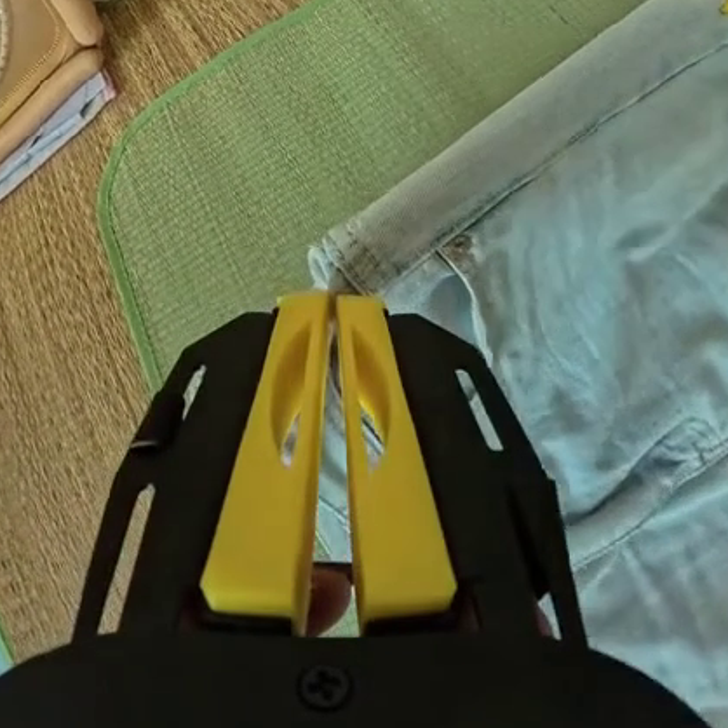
A straight line from the surface at x=641, y=659 to the surface at x=573, y=241 would be 11.5in long.
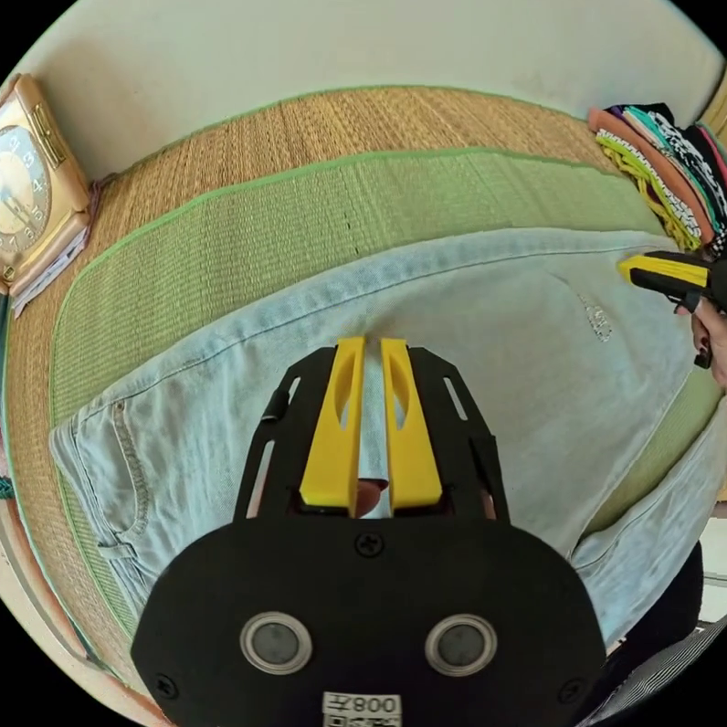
A straight line from the surface at x=179, y=468 to the surface at x=235, y=473 would be 2.2in long.
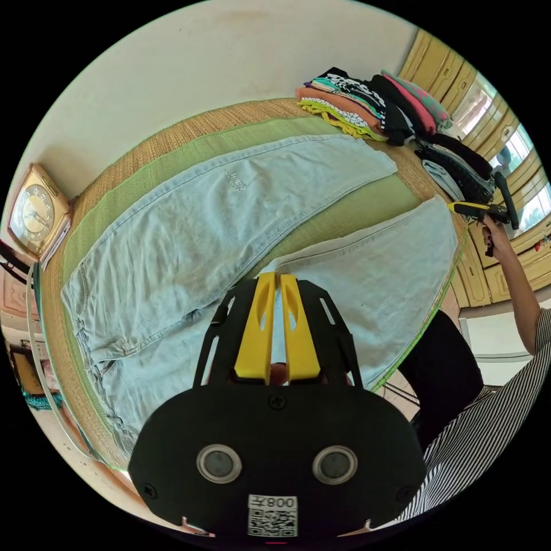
A straight line from the surface at x=191, y=169 to the surface at x=400, y=279 would be 22.5in long.
